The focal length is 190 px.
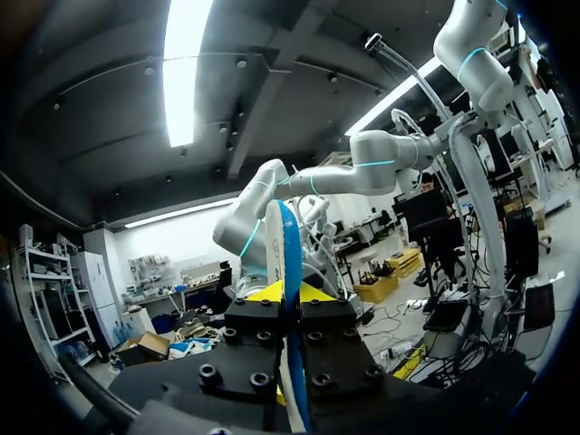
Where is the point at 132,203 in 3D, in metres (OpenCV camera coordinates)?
(-3.890, -0.220, 3.493)

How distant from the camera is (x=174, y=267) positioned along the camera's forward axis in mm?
3871

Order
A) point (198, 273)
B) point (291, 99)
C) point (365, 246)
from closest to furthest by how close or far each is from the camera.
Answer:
point (291, 99), point (198, 273), point (365, 246)

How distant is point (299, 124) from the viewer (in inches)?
156.81

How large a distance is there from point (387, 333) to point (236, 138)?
11.884 feet

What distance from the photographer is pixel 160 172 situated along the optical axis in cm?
359.0

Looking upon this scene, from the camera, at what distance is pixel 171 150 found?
3136 millimetres

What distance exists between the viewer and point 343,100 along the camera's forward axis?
347.9cm

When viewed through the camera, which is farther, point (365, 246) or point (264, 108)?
point (365, 246)

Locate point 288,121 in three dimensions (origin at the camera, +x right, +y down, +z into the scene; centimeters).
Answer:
(-6.7, -193.4, 377.4)

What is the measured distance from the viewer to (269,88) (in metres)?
2.159

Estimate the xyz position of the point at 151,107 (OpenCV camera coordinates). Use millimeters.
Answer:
(-2092, -1571, 1964)

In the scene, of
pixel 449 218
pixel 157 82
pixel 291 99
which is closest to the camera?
pixel 449 218

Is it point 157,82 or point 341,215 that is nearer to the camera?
point 157,82

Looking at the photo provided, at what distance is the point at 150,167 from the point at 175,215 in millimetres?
1399

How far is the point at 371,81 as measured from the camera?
2.924 meters

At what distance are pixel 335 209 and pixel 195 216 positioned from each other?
4.182m

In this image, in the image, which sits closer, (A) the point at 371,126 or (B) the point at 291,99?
(B) the point at 291,99

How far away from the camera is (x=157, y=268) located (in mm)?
3687

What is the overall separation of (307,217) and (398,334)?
125.2 centimetres

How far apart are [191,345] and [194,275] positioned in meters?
3.684

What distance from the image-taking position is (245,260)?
15.42 inches

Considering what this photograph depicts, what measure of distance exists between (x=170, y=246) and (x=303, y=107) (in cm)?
437.5
